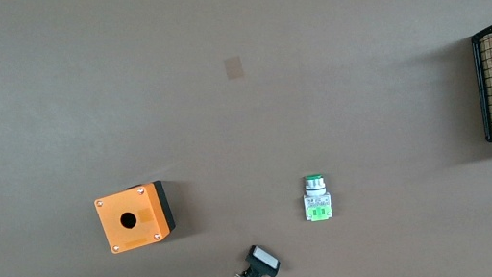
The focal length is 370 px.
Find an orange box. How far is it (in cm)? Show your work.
Position in the image: (135, 215)
Edges: (126, 190), (145, 244)
Size in pixels = sqrt((145 - 126)^2 + (244 - 190)^2) = 57 px
Physical size: about 7.7 cm
Distance from the camera = focal length * physical size / size in pixels = 370 * 7.7 / 57 = 50.0 cm
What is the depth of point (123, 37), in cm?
52.4
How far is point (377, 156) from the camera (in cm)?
55.0
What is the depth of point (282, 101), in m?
0.538
